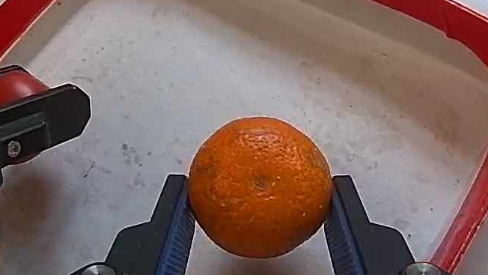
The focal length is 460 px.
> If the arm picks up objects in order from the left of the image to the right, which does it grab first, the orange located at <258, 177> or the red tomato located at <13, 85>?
the red tomato
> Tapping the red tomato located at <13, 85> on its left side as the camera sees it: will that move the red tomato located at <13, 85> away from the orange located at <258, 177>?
no
